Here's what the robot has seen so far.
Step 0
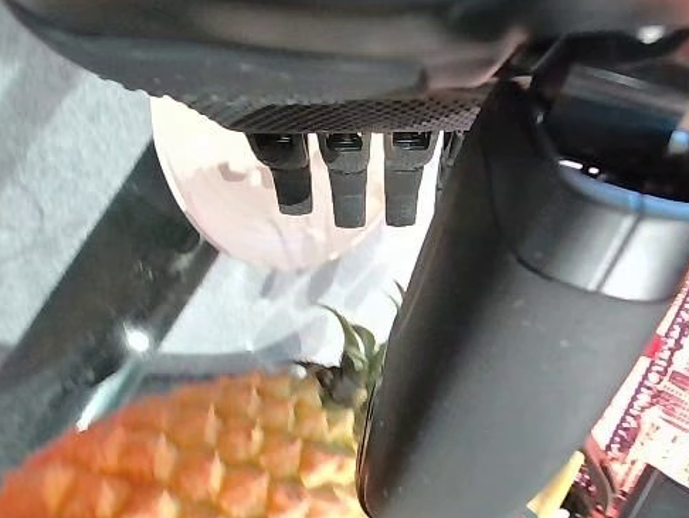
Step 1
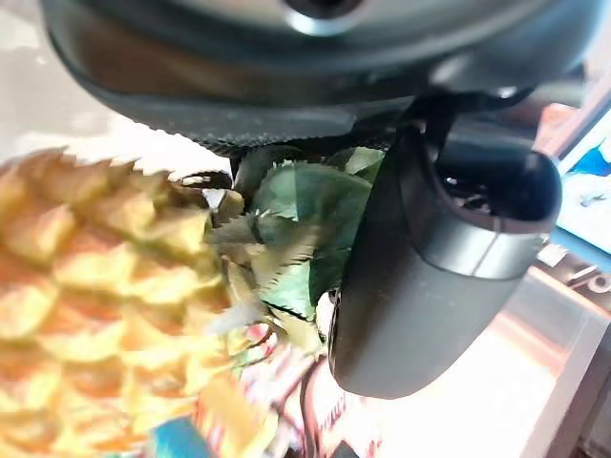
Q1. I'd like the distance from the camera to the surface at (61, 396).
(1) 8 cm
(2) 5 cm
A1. (1)

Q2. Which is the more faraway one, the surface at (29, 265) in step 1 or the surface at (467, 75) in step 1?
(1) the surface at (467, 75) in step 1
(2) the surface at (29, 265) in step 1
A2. (2)

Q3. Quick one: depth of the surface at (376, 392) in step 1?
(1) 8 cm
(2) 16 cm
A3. (1)

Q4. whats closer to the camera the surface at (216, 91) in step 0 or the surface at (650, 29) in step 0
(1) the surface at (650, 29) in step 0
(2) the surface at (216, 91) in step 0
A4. (1)

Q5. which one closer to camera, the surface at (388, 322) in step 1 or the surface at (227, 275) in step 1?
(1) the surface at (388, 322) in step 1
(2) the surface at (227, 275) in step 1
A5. (1)

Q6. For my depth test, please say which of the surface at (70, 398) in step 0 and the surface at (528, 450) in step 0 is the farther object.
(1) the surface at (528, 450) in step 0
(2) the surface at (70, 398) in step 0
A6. (2)

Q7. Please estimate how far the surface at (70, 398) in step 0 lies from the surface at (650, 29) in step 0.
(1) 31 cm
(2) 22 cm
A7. (1)

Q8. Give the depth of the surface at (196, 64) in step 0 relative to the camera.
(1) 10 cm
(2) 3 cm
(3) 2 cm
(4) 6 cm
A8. (4)

